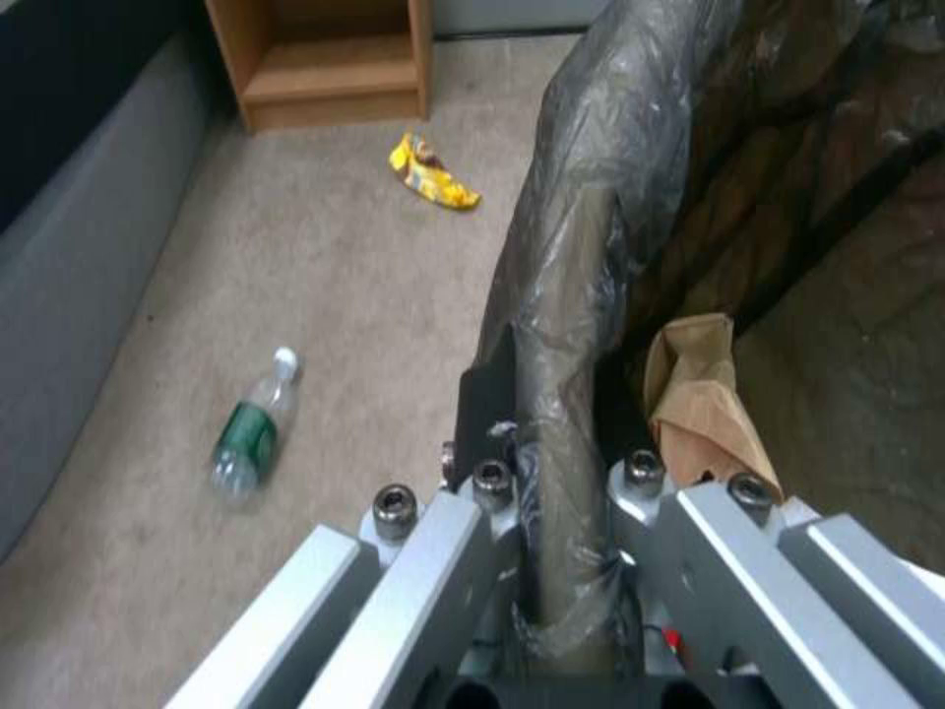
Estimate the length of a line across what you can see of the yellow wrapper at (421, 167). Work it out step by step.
Actual size ≈ 16.9 cm
Edges: (398, 143), (463, 211)
Size in the image = √((463 − 398)² + (211 − 143)²) = 94 px
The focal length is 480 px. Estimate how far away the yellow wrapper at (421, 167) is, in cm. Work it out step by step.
Distance = focal length × actual size ÷ size in the image = 480 × 16.9 ÷ 94 = 86.3 cm
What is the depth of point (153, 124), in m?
0.788
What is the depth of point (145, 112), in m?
0.764
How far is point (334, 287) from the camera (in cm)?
76.7
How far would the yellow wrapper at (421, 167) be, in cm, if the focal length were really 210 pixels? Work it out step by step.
Distance = focal length × actual size ÷ size in the image = 210 × 16.9 ÷ 94 = 37.8 cm
